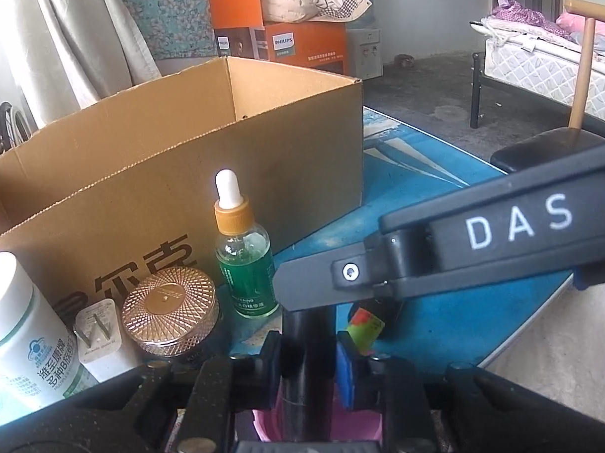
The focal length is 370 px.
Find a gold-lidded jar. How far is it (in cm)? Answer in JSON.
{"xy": [169, 314], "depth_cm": 18.7}
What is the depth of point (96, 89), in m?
1.068
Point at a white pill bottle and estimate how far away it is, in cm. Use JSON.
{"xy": [1, 321], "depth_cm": 11.8}
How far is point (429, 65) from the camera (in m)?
2.554
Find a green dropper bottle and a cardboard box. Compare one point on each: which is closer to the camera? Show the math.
Green dropper bottle: at (244, 253), depth ≈ 20.5 cm
Cardboard box: at (106, 199), depth ≈ 17.5 cm
Compare the depths: 17.5 < 20.5
Closer: cardboard box
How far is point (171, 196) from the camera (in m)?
0.200
